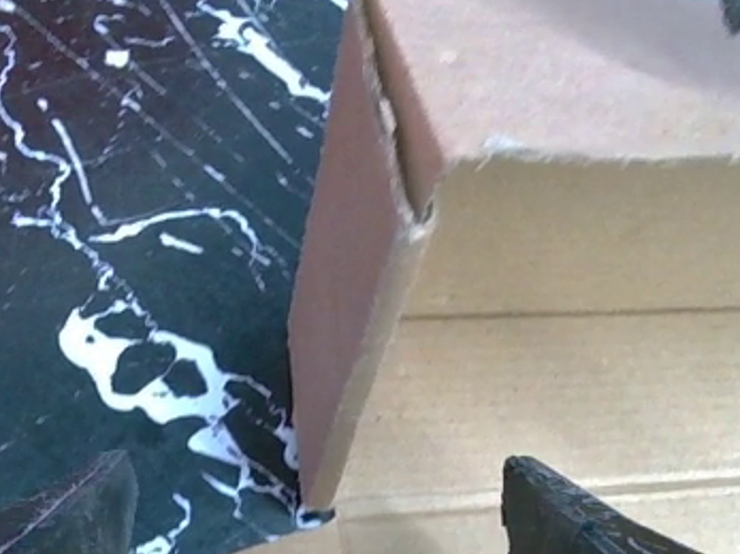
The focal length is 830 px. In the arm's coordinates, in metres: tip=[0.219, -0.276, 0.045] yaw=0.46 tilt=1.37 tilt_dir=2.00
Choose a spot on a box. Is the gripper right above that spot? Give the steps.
Box: at (630, 246)
Going straight down, the gripper lands at: (287, 537)
Error right in the picture: about 0.073 m
Error up in the picture: about 0.064 m
Picture right, in the arm's axes = (cos(yaw), sin(yaw)) = (cos(0.46), sin(0.46)) = (0.896, 0.444)
Picture up, in the arm's axes = (-sin(yaw), cos(yaw)) = (-0.444, 0.896)
Move = error right * picture right + error up * picture up = 0.073 * (0.896, 0.444) + 0.064 * (-0.444, 0.896) = (0.037, 0.090) m
Target = tip + move = (0.219, -0.276) + (0.037, 0.090) = (0.256, -0.186) m
Distance to move = sqrt(0.037^2 + 0.090^2) = 0.097 m
Lined up (within 0.02 m)? 0.097 >= 0.02, so no
